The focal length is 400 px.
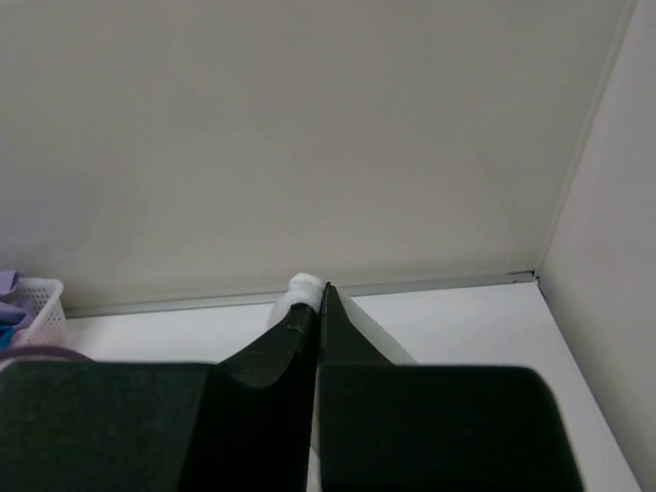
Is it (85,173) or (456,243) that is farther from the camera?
(456,243)

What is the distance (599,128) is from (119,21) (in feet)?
2.134

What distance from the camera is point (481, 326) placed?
0.710m

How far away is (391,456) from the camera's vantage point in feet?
0.097

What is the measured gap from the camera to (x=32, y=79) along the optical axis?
1.711 ft

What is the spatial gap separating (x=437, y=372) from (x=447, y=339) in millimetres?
706

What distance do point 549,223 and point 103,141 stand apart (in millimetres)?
744

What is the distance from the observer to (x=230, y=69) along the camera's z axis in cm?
51.9

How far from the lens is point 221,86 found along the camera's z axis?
1.749ft

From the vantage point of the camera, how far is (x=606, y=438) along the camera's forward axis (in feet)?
1.823

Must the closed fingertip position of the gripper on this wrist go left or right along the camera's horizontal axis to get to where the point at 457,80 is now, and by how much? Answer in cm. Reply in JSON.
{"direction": "right", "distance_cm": 16.7}

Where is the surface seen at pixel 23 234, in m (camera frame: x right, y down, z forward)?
(-0.556, -0.016, 0.704)

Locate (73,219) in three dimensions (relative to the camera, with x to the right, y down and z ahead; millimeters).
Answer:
(-453, -40, 684)

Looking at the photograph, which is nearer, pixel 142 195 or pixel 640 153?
pixel 640 153

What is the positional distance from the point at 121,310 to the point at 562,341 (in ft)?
2.751

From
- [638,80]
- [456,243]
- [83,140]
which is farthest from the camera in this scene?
[456,243]

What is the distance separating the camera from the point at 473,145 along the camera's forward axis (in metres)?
0.601

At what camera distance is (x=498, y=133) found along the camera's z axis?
58.8 cm

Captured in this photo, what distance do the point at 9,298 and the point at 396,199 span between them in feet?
2.380

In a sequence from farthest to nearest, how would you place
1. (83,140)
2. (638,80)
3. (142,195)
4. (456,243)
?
(456,243), (142,195), (83,140), (638,80)

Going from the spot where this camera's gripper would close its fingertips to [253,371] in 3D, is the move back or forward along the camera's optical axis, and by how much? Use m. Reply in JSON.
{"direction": "back", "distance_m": 0.075}

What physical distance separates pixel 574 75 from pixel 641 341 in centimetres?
36.2

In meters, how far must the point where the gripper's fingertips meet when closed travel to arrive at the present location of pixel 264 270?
0.648

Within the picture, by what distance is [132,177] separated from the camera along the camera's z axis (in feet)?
2.057

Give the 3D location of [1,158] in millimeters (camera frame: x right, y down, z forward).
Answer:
(-505, -128, 599)

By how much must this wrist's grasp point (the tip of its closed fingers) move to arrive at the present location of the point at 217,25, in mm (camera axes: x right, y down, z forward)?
(-139, -284, 335)

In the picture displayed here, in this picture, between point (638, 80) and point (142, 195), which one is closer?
point (638, 80)
